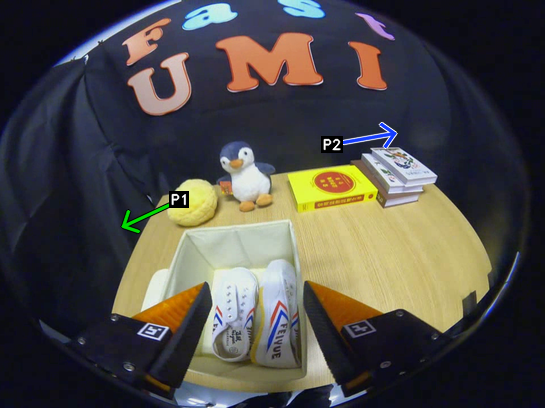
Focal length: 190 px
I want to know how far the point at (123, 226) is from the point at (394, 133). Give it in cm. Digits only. 140.9
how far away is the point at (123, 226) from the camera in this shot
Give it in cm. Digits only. 71.8
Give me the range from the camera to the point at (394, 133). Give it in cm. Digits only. 66.0
